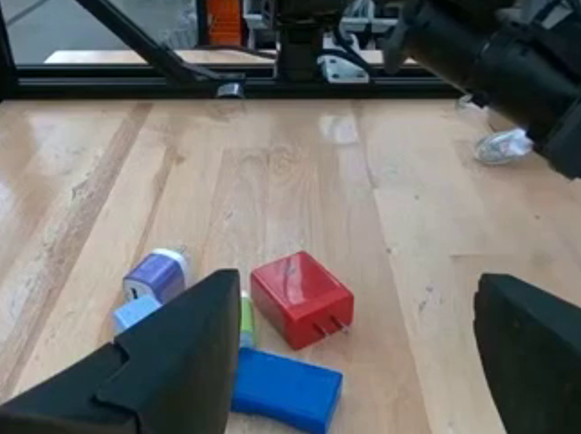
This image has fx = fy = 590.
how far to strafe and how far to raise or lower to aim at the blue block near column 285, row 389 Adjust 18 millimetres left and 158 millimetres down.
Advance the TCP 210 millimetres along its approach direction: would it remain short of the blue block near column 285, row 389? No.
